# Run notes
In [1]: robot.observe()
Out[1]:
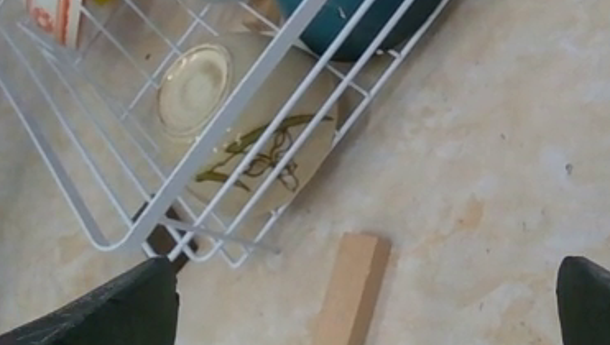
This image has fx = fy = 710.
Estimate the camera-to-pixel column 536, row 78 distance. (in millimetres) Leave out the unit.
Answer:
384
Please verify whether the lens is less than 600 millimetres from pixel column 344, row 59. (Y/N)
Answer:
Y
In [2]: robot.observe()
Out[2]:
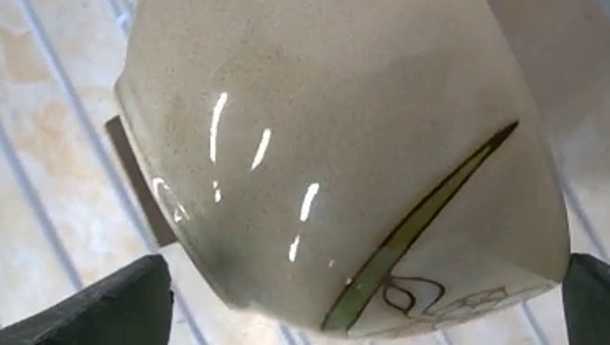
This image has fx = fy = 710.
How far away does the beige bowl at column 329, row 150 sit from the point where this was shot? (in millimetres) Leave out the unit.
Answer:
114
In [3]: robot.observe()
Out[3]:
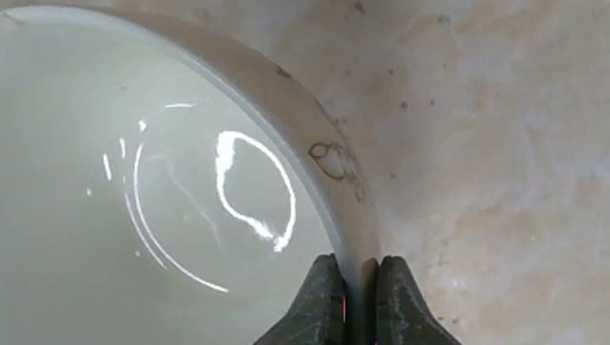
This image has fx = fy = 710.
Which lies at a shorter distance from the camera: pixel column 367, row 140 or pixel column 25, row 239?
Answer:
pixel column 25, row 239
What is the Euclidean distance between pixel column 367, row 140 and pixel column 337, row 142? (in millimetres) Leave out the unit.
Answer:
113
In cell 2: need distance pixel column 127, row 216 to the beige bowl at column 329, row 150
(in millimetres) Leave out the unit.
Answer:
256
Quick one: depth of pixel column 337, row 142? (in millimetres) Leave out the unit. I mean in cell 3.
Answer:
144
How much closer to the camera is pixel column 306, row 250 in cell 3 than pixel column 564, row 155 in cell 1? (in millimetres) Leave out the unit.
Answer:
166
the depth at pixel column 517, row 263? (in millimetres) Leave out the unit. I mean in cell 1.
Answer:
352
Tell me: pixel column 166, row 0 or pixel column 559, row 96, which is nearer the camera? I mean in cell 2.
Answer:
pixel column 166, row 0
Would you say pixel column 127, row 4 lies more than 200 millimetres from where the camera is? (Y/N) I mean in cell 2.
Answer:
Y
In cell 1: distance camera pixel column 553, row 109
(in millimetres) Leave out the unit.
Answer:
371
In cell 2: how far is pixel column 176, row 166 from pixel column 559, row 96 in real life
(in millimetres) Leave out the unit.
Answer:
123
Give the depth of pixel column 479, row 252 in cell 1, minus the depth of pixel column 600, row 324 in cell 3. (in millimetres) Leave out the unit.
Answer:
122
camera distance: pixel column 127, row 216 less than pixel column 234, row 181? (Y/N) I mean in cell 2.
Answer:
N
